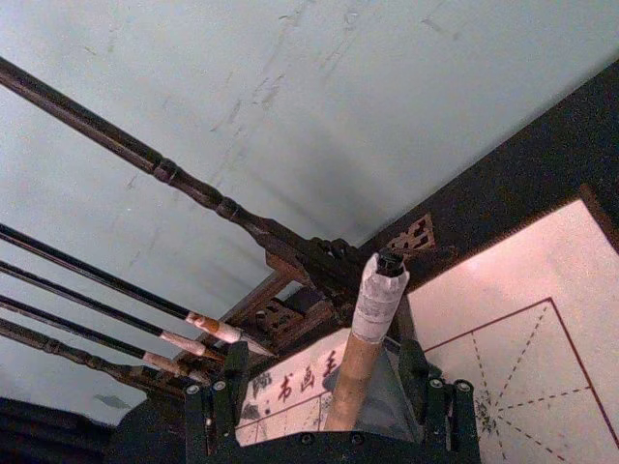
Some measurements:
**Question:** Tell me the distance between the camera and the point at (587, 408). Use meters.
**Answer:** 0.173

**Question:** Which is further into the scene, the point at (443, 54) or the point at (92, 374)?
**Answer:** point at (92, 374)

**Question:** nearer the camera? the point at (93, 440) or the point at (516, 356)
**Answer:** point at (516, 356)

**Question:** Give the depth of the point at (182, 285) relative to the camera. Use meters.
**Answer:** 0.483

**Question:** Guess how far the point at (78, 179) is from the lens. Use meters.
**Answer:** 0.368

